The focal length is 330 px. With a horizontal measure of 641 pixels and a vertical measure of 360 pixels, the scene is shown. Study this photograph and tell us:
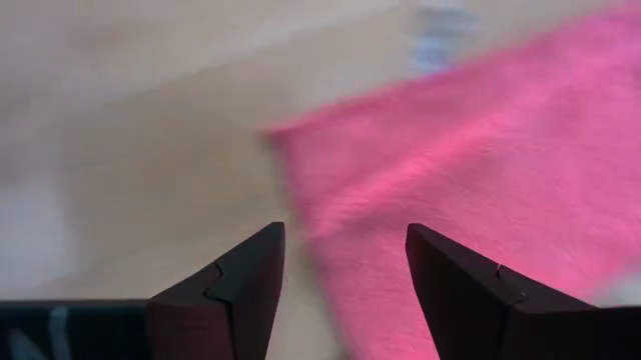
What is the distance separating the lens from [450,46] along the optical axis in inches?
5.44

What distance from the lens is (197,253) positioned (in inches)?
4.82

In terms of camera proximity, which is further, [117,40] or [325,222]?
[325,222]

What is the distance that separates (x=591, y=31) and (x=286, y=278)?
0.194 meters

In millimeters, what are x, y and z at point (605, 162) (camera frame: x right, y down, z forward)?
(170, -13, 193)

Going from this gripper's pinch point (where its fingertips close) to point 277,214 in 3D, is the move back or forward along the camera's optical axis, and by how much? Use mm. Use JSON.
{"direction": "forward", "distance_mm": 20}

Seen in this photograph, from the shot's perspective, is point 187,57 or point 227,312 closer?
point 227,312

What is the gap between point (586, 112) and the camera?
0.581ft

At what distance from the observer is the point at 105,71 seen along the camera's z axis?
9.9 cm

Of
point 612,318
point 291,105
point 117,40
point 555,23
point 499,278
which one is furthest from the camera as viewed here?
point 555,23

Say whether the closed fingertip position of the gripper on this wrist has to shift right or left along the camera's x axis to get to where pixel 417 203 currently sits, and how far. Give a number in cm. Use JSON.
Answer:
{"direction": "right", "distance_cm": 3.4}

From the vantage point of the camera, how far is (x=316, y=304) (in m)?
0.146

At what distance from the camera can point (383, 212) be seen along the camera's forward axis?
0.146 m

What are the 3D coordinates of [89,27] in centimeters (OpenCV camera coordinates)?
(-6.9, -4.6, 9.5)

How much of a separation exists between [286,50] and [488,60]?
0.307 ft

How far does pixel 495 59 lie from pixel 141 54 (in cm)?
14.5

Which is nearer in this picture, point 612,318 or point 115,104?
point 612,318

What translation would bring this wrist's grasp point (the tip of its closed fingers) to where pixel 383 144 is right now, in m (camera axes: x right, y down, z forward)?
(0.015, -0.036, 0.029)

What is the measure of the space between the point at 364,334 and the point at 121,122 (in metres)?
0.139

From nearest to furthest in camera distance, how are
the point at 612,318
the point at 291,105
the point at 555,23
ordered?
the point at 612,318, the point at 291,105, the point at 555,23

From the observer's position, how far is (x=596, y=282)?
0.220 meters

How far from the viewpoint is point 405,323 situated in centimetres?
16.8

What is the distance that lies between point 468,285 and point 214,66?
100mm

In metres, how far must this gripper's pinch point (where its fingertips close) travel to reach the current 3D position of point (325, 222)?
0.030

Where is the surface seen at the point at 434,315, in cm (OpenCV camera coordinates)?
(3.0, 3.5, 8.6)

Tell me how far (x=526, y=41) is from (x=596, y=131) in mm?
78

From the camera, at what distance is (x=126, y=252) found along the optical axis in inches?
4.48
